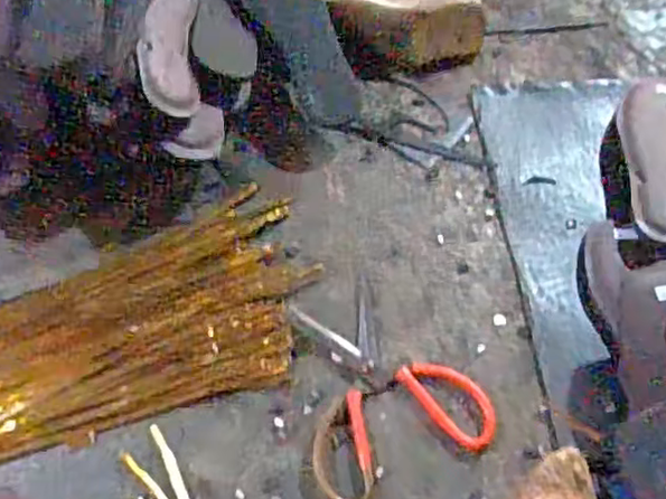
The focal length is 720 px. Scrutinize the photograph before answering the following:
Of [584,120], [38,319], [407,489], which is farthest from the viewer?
[584,120]

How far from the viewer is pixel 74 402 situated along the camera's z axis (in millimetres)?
627

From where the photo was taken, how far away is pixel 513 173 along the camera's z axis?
2.548 feet

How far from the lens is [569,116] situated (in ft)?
2.68

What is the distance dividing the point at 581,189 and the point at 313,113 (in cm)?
30.0

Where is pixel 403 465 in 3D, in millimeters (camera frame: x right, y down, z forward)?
(59, 179, 603)

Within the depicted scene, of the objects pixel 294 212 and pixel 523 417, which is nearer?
pixel 523 417

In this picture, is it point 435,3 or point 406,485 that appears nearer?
point 406,485

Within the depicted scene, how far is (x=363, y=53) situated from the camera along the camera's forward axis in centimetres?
84.7

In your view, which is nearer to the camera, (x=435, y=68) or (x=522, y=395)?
(x=522, y=395)

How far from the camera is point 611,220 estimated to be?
28.30 inches

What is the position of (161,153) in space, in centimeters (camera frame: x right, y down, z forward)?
(-16.4, -9.2, 69.5)

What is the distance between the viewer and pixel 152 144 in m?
0.69

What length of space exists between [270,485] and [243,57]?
433 mm

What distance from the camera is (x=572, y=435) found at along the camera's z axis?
617 mm

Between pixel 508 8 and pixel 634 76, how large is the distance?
0.583ft

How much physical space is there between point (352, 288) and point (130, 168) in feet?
0.78

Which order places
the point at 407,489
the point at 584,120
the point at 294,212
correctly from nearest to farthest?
1. the point at 407,489
2. the point at 294,212
3. the point at 584,120

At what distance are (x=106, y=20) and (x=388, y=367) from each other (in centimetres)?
41.2

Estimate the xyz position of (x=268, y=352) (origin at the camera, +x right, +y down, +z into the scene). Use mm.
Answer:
(-58, 92, 650)

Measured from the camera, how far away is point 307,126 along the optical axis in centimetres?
77.9

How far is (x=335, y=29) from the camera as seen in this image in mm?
848

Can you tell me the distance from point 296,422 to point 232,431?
0.05m
